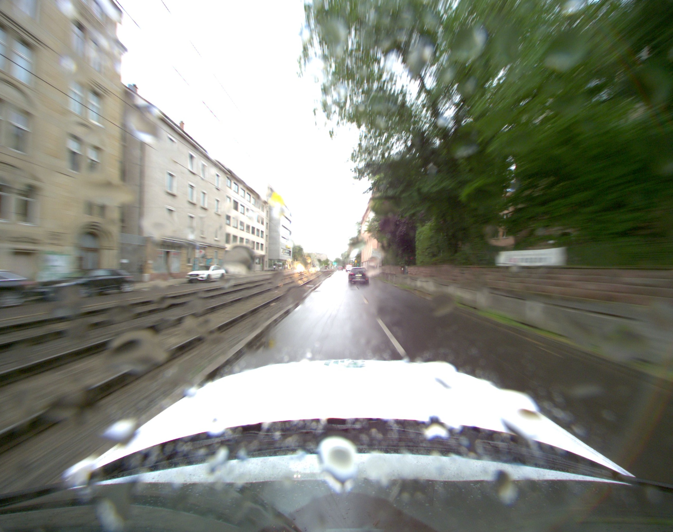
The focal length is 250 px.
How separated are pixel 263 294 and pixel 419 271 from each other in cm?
1257

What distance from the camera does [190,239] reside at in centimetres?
2769

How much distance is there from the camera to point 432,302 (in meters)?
10.3

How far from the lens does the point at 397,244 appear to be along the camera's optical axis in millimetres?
30223

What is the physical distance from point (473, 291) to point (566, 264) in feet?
8.66

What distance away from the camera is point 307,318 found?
7243mm

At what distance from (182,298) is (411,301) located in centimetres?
1016

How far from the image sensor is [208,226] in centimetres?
3115

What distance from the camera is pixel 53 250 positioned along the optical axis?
14.4m

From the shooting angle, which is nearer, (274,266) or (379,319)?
(379,319)

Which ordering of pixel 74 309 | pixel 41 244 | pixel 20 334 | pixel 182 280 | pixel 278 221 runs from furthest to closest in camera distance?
pixel 278 221
pixel 182 280
pixel 41 244
pixel 74 309
pixel 20 334

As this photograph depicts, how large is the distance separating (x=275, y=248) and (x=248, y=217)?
15.1m

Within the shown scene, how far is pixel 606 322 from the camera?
4086 millimetres

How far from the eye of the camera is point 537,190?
999cm

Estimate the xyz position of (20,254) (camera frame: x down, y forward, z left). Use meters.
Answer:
(-0.52, 13.19, 16.80)

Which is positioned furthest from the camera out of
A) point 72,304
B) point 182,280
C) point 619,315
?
point 182,280

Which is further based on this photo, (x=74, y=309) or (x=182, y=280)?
(x=182, y=280)

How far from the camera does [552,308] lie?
202 inches

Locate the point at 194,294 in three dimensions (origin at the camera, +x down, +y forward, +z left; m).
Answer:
(1.47, 12.71, 7.40)

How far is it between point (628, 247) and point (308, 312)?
8.31 m

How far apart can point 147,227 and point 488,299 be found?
25.5m

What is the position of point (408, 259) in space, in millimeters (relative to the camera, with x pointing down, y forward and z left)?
(-513, 28199, -7544)

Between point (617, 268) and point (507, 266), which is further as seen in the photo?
point (507, 266)
